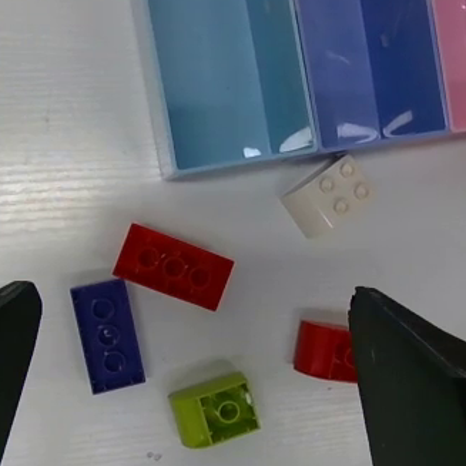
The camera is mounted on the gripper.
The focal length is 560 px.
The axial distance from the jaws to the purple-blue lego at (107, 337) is 7.9 cm.
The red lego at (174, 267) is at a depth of 32.2 cm.
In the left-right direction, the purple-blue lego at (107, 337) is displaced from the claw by 5.4 cm to the left.
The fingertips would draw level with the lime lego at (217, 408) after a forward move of 4.8 cm.
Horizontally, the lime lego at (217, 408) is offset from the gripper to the right.
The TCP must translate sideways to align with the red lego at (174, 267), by 1.5 cm to the left.
